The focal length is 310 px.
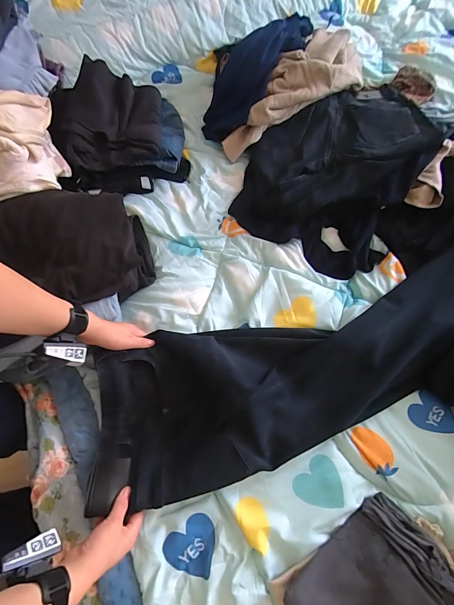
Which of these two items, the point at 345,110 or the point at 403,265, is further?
the point at 345,110

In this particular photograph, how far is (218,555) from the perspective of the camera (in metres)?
0.497

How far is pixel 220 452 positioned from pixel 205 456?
0.085 feet

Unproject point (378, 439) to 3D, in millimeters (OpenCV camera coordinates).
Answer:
(276, 249, 566)

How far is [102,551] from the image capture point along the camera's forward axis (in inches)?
16.07

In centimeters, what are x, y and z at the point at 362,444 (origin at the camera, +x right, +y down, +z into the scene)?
(24.6, 25.9, 56.6)

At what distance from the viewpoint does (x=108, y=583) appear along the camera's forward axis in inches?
18.89

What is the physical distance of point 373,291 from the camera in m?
0.672

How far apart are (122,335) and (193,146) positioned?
1.881 feet

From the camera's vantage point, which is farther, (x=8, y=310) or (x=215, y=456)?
(x=215, y=456)

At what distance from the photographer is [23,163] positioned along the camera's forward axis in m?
0.559

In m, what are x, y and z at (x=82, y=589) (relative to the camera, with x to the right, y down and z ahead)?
(-0.173, 0.344, 0.371)

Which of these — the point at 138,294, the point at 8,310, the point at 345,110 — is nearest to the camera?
the point at 8,310

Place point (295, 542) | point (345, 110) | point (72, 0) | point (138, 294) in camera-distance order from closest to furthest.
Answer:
point (295, 542), point (138, 294), point (345, 110), point (72, 0)

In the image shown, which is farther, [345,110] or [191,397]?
[345,110]

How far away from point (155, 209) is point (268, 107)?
1.161 feet

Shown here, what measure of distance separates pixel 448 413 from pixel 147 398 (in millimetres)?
570

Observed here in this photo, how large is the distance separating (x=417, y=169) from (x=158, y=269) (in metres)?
0.613

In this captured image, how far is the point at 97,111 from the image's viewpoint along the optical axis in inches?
29.83

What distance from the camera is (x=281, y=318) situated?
2.157 feet

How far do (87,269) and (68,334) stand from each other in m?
0.118

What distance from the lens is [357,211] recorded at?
703 millimetres

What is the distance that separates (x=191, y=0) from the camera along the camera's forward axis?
84.5 centimetres
